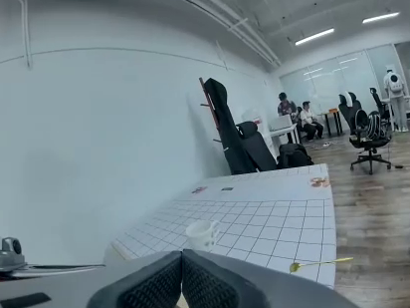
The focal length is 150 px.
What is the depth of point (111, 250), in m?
0.856
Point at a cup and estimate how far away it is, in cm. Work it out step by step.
Pixel: (201, 235)
Edge pixels: (186, 236), (216, 236)
Size in pixels = 216 - 186 = 30 px
Physical size: about 10.4 cm
Depth = focal length * physical size / size in pixels = 150 * 10.4 / 30 = 52.0 cm
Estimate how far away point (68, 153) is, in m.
0.766
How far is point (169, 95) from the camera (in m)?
1.341
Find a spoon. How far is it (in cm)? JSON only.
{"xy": [296, 267], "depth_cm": 29.8}
